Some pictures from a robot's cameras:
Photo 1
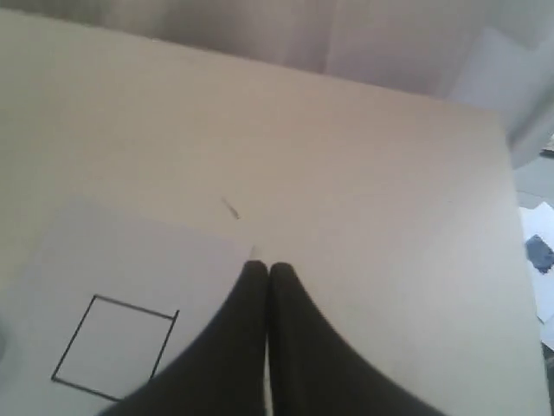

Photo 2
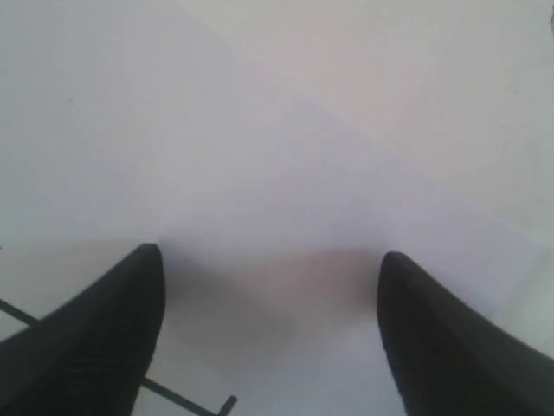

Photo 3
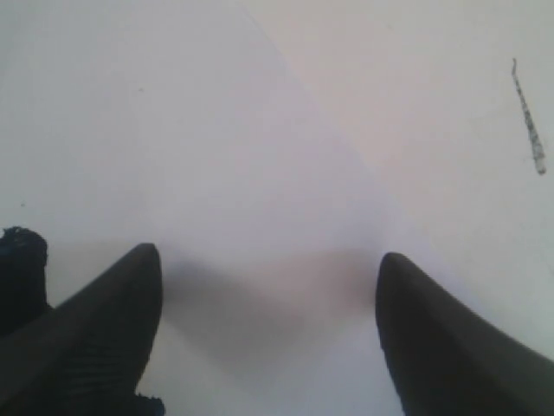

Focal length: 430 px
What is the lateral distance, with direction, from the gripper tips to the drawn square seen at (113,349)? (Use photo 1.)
Left: 5.9 inches
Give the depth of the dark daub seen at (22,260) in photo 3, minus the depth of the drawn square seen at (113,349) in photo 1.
-11.0 inches
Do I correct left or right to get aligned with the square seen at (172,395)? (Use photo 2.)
Left
